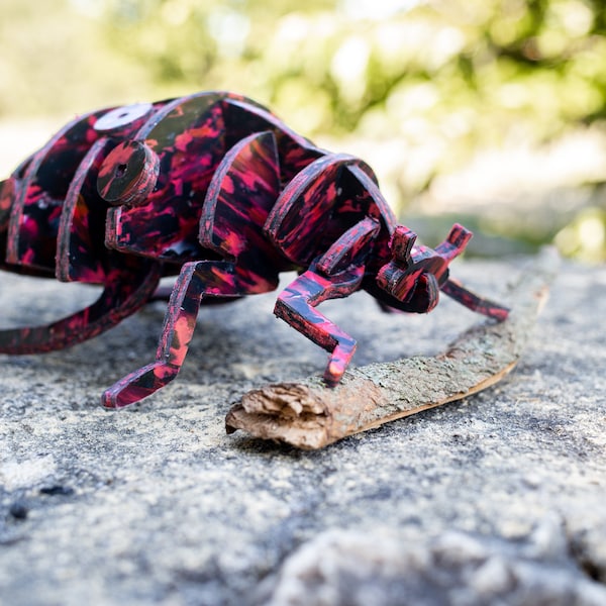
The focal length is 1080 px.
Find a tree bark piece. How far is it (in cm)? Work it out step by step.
Location: (398, 379)
Endpoints: (228, 430), (543, 303)
Size in pixels = sqrt((543 - 228)^2 + (430 - 303)^2) = 340 px
Physical size: about 8.5 cm
Distance from the camera = focal length * physical size / size in pixels = 1080 * 8.5 / 340 = 27.0 cm
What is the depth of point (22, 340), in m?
0.31
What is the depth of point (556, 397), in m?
0.30
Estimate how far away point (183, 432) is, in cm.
27.5
